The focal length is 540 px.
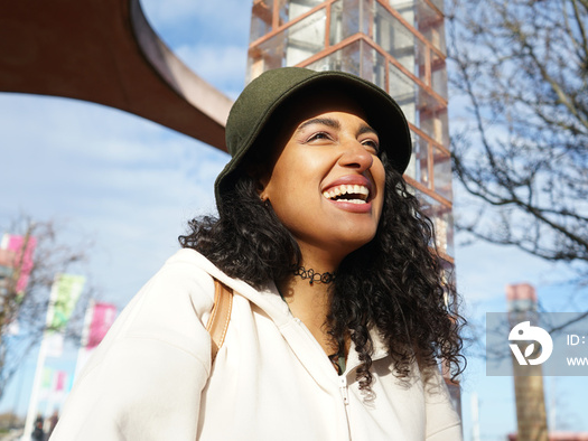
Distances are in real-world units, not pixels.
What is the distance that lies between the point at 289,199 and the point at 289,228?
0.10 metres

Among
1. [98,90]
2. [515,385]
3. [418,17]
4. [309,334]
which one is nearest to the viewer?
[309,334]

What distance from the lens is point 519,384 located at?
2731cm

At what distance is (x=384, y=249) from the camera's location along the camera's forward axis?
70.6 inches

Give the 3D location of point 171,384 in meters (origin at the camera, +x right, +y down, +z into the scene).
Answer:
(-0.24, 0.32, 1.06)

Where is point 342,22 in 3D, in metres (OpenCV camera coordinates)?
(0.26, -1.08, 2.93)

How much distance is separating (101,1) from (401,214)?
3.93 m

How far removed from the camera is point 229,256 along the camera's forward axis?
1.51 m

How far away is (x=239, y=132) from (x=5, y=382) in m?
8.54

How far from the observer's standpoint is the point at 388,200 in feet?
5.99

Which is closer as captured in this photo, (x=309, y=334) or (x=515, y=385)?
(x=309, y=334)

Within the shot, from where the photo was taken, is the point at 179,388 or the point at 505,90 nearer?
the point at 179,388

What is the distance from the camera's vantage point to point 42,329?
30.5ft

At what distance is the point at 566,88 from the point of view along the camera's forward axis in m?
5.59

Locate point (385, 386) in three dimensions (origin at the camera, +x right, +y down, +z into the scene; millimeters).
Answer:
(263, 476, 1534)

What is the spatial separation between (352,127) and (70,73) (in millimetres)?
5134

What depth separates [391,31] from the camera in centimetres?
309

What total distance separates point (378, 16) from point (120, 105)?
429 centimetres

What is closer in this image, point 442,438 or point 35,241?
point 442,438

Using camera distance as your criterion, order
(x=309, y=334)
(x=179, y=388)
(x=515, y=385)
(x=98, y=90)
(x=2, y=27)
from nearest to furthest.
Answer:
(x=179, y=388), (x=309, y=334), (x=2, y=27), (x=98, y=90), (x=515, y=385)

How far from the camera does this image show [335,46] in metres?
2.90

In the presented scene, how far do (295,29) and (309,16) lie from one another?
0.11 meters

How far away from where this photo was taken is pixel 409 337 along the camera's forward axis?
5.46 ft
